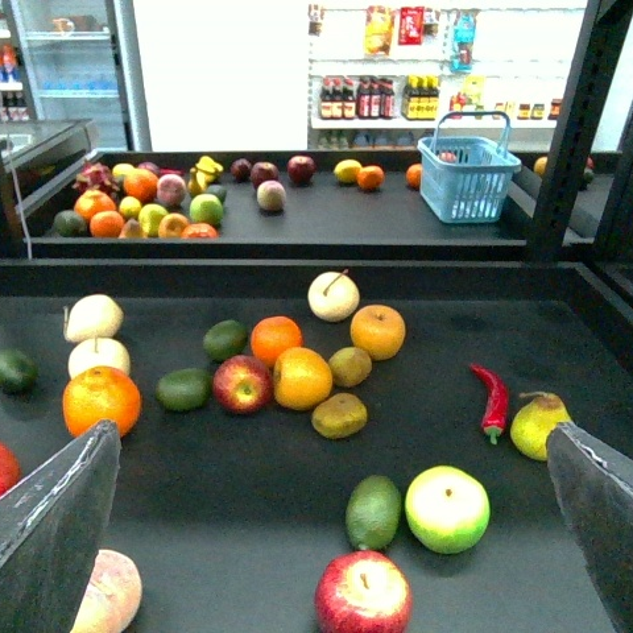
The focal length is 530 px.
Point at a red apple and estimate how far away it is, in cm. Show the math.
Position in the image: (363, 594)
Endpoints: (315, 591), (410, 591)
Apparent size = 410 - 315 = 95 px
True size: about 8.1 cm
Distance from the camera = focal length * true size / apparent size = 530 * 8.1 / 95 = 45.2 cm
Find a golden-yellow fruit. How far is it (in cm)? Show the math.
Position in the image: (302, 377)
Endpoints: (303, 347), (303, 410)
Apparent size = 410 - 347 = 63 px
True size: about 8.6 cm
Distance from the camera = focal length * true size / apparent size = 530 * 8.6 / 63 = 72.3 cm
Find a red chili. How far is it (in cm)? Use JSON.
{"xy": [493, 394], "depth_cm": 72.1}
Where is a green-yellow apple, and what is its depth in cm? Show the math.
Position in the image: (447, 508)
Endpoints: (417, 539), (476, 480)
Apparent size = sqrt((476 - 417)^2 + (539 - 480)^2) = 83 px
True size: about 8.5 cm
Distance from the camera = focal length * true size / apparent size = 530 * 8.5 / 83 = 54.3 cm
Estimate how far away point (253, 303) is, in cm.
97.9
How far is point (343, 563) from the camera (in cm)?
46.3
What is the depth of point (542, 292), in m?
0.981
